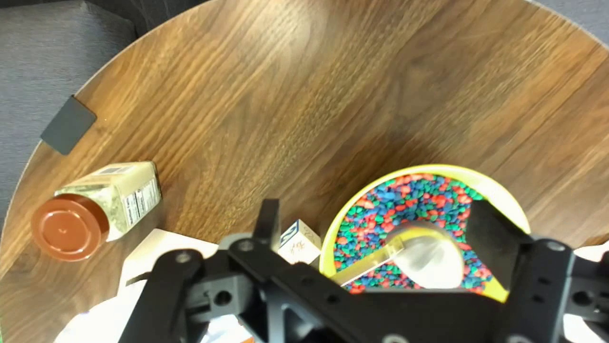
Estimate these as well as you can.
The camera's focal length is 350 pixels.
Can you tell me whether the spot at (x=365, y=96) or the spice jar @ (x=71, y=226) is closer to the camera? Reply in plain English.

From the camera's viewpoint, the closer of the spot at (x=365, y=96) and the spice jar @ (x=71, y=226) is the spice jar @ (x=71, y=226).

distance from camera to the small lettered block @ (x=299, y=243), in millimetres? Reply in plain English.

The z-distance from the camera to the small lettered block @ (x=299, y=243) is 319 mm.

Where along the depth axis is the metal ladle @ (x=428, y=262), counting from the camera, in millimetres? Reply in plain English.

The depth of the metal ladle @ (x=428, y=262) is 263 mm.

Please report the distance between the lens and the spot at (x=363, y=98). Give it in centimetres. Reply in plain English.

The depth of the spot at (x=363, y=98) is 31.4 cm.

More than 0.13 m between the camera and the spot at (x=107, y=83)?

yes

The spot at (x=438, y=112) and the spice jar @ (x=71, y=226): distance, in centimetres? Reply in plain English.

From the spot at (x=438, y=112) to the spice jar @ (x=71, y=226) it is 30.2 cm.

